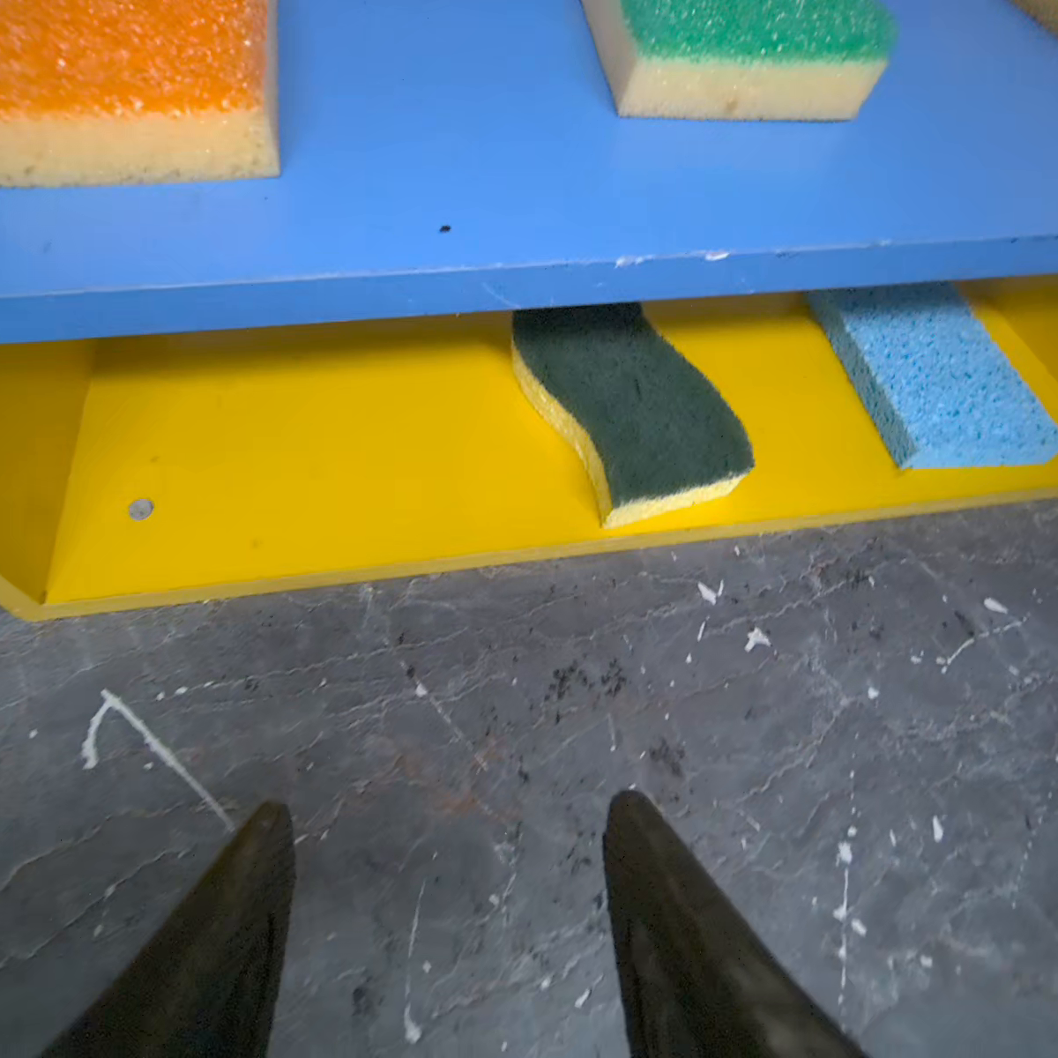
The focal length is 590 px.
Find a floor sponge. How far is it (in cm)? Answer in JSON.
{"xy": [647, 420], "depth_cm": 25.0}
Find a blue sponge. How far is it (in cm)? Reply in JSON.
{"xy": [953, 406], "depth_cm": 27.5}
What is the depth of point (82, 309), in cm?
12.5
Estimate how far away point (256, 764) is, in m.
0.21
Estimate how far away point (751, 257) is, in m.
0.14
